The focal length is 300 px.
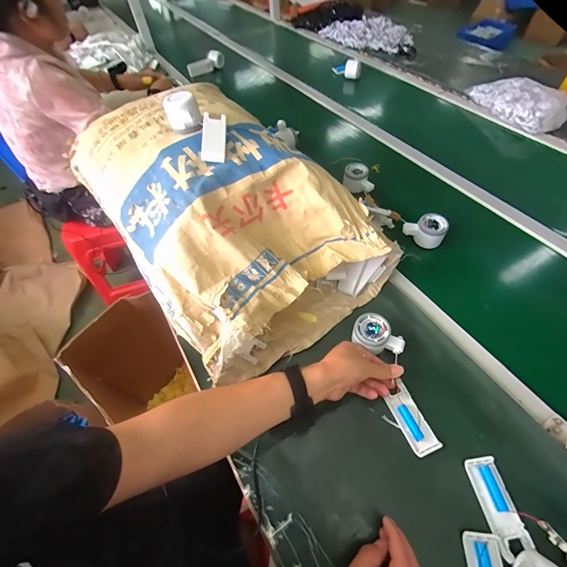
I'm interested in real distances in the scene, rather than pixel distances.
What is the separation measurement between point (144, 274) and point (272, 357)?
0.264 meters

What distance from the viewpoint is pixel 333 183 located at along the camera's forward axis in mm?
539

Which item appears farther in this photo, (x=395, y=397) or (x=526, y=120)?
(x=526, y=120)

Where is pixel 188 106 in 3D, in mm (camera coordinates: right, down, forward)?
(-171, -316, 531)

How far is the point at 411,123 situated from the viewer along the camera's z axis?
122.8 cm

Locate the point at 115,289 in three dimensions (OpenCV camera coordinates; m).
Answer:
(-0.833, 0.029, 1.488)

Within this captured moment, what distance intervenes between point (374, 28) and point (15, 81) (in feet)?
4.814

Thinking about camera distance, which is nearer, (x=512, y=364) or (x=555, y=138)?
(x=512, y=364)

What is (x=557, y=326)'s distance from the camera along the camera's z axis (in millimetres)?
592

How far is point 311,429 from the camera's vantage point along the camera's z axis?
18.49 inches

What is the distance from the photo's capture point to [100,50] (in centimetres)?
151.0

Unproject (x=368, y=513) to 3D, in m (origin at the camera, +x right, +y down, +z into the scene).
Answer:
(0.111, 0.303, 0.404)

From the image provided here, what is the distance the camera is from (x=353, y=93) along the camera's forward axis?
4.222 ft

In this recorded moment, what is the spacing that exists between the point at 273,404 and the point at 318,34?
6.157 ft

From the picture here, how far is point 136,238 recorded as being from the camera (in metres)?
0.531

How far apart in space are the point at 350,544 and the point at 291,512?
0.267 feet

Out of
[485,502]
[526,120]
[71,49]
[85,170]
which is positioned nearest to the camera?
[485,502]

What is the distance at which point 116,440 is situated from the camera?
12.22 inches

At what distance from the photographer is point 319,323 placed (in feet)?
1.870

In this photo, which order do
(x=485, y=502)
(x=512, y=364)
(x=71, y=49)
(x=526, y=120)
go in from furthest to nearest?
1. (x=71, y=49)
2. (x=526, y=120)
3. (x=512, y=364)
4. (x=485, y=502)

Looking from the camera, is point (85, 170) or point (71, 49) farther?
point (71, 49)

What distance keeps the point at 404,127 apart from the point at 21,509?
151.0 centimetres

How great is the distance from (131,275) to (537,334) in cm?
164.4
